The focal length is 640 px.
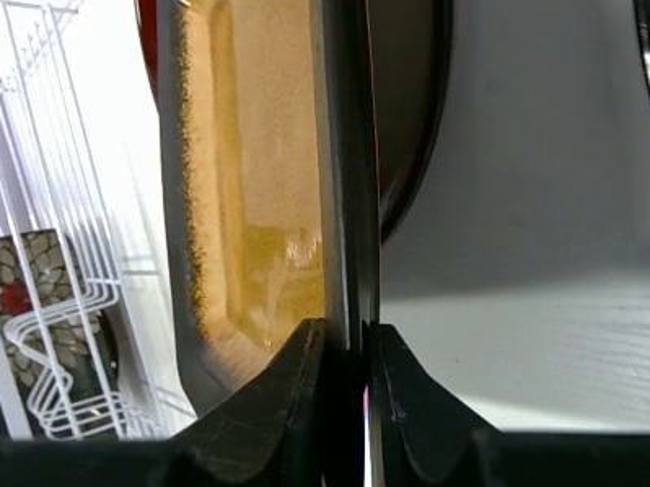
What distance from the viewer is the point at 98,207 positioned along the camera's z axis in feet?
1.739

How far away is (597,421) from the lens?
0.576 feet

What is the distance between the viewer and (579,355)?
0.575 feet

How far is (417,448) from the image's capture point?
0.073m

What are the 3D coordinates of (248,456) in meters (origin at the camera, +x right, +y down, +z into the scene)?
(-0.008, 0.024, 0.072)

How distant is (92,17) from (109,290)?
0.238 meters

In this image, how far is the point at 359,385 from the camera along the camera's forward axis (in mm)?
123

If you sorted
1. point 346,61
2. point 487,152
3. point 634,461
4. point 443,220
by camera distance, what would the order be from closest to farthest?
point 634,461
point 346,61
point 487,152
point 443,220

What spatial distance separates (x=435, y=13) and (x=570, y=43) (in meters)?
0.041

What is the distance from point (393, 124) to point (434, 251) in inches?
1.75

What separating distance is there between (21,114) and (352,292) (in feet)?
2.150

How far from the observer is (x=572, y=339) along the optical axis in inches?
6.91

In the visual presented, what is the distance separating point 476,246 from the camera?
0.197 m

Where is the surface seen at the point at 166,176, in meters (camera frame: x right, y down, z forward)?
(-0.070, -0.030, 0.289)

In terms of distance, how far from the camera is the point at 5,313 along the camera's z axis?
1.627 feet

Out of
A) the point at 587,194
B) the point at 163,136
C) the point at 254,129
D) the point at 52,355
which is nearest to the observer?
the point at 587,194

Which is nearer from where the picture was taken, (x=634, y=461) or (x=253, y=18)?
(x=634, y=461)

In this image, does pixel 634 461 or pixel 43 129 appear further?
pixel 43 129

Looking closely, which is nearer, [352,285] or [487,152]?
[352,285]

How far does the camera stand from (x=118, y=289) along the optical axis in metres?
0.545

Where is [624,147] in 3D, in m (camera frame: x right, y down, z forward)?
(0.071, -0.023, 0.149)

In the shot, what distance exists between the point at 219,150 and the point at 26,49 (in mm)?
428

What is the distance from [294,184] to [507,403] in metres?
0.098
